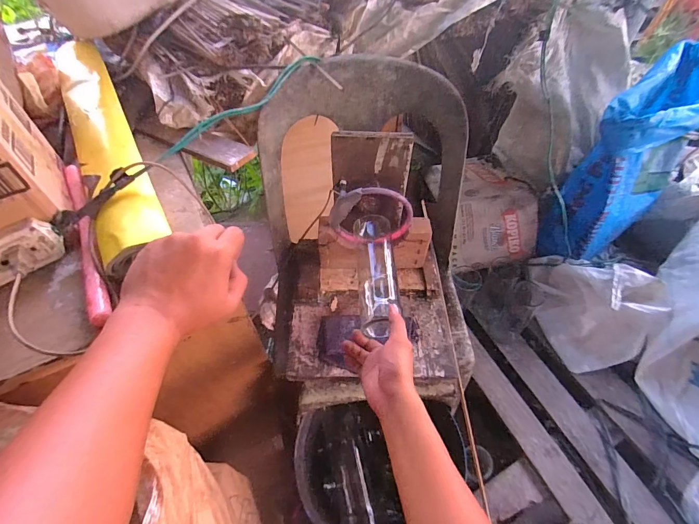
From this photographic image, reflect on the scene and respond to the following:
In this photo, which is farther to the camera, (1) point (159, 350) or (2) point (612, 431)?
(2) point (612, 431)

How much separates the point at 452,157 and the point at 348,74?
0.792 feet

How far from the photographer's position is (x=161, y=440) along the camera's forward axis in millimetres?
347

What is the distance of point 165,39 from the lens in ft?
1.983

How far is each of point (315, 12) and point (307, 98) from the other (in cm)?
17.3

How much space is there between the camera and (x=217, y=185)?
1.534 meters

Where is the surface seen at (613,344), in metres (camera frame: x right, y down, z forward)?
(0.665, 0.209, 0.892)

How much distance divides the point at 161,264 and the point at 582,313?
0.967 meters

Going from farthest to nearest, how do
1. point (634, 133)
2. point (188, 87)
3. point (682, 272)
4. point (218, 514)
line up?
point (682, 272)
point (634, 133)
point (188, 87)
point (218, 514)

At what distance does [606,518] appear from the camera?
746 millimetres

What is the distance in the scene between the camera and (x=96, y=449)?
0.656ft

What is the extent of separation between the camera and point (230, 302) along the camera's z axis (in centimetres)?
37.8

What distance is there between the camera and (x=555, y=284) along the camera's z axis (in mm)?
992

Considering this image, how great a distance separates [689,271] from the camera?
93.1 cm

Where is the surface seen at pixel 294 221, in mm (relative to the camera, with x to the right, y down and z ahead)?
(-160, -116, 1024)

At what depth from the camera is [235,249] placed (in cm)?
38.1

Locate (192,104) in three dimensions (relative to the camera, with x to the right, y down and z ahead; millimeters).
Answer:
(-252, -253, 569)

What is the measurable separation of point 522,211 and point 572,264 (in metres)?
0.207

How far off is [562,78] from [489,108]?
26.1 centimetres

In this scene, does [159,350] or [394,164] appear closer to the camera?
[159,350]

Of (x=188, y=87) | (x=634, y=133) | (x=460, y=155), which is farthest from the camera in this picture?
(x=634, y=133)

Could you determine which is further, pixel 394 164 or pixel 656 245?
pixel 656 245

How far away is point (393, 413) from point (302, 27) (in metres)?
0.681
